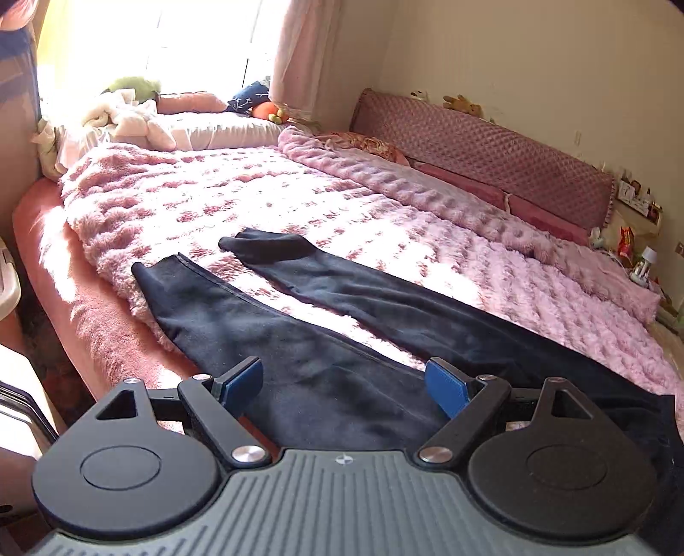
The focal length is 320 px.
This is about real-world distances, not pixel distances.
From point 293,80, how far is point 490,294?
1.679 metres

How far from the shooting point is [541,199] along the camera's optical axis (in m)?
1.822

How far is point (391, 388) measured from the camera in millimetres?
349

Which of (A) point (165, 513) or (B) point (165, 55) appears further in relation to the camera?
(B) point (165, 55)

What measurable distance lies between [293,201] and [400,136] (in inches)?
68.57

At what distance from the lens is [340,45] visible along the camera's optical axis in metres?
1.686

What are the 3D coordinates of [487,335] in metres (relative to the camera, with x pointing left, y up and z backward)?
(-0.229, -0.080, -0.470)

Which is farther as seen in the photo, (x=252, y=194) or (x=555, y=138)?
(x=555, y=138)

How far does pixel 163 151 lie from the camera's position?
3.253ft

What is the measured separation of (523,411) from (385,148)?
6.863 ft

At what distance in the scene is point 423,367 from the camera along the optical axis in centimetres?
38.9

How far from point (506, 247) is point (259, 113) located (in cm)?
156.1

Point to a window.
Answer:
[197,38]

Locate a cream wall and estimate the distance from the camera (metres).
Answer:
[534,64], 1.690 metres

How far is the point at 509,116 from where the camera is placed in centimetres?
197.3

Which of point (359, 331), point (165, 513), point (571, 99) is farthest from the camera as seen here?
point (571, 99)

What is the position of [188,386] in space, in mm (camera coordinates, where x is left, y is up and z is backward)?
(49, -32, -89)

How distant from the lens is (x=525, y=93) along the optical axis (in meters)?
1.835

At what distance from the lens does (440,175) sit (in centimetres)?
187.6

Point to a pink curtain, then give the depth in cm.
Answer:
[299,56], 151.2 cm
